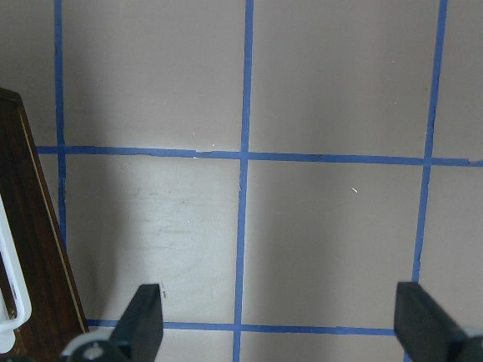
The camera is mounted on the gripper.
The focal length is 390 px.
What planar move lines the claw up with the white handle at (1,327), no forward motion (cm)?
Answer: left by 24.2 centimeters, then down by 11.7 centimeters
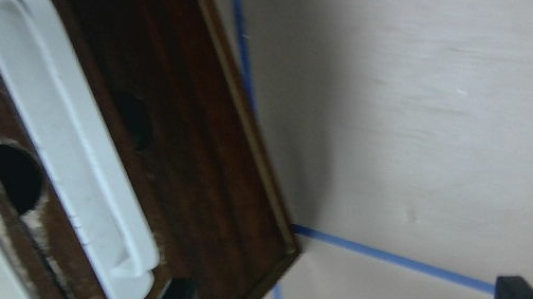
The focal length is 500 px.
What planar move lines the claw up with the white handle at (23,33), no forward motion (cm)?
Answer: left by 15.1 centimeters, then up by 8.3 centimeters
